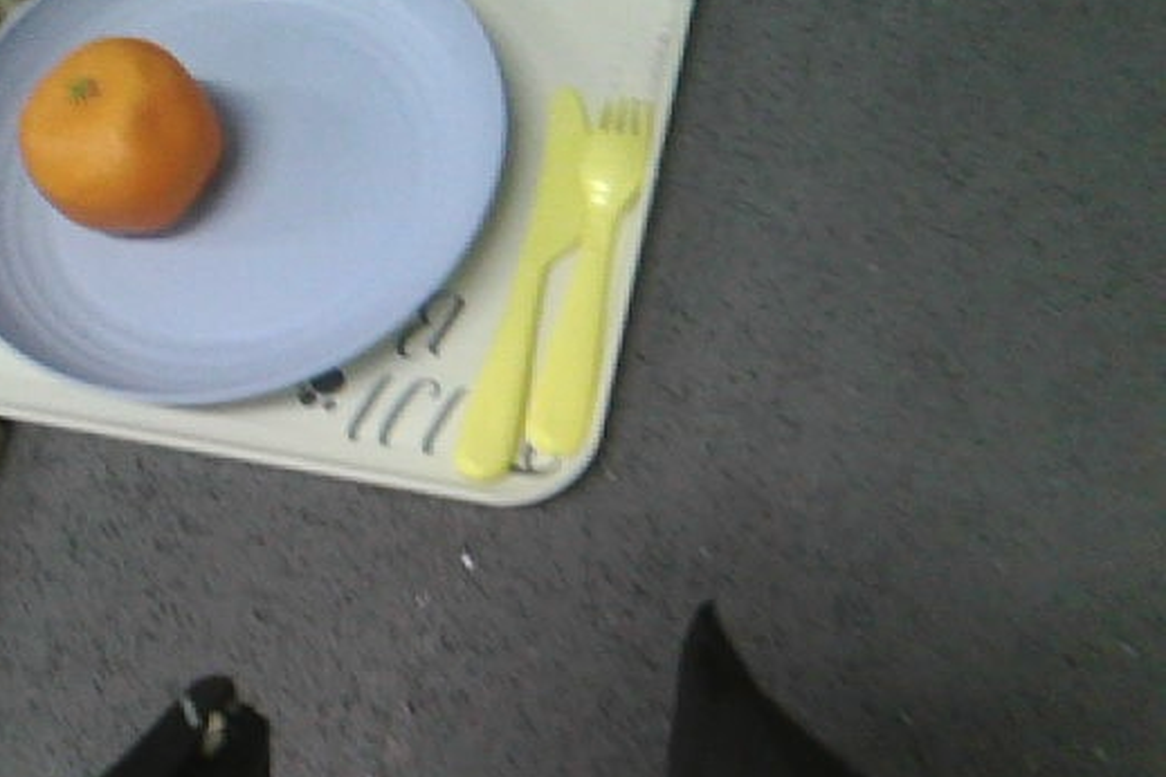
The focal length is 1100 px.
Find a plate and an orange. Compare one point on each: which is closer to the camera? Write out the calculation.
Plate: at (349, 68), depth ≈ 47.3 cm
Orange: at (120, 131), depth ≈ 40.0 cm
Compare the depths: 40.0 < 47.3
Closer: orange
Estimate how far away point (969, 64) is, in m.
0.444
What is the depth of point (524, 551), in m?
0.394
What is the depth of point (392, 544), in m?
0.400
